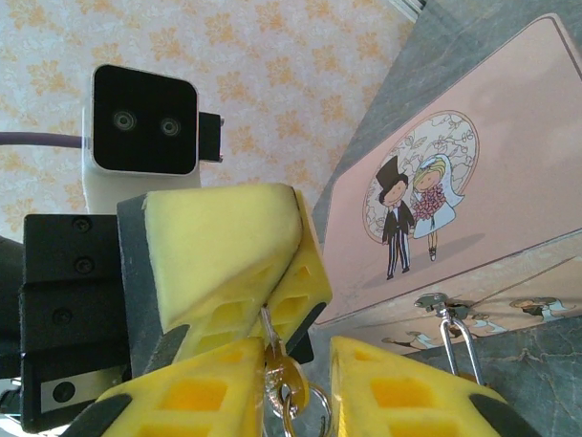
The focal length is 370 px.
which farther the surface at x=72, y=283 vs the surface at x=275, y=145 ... the surface at x=275, y=145
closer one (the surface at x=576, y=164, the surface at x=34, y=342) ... the surface at x=34, y=342
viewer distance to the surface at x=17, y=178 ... 58.8 cm
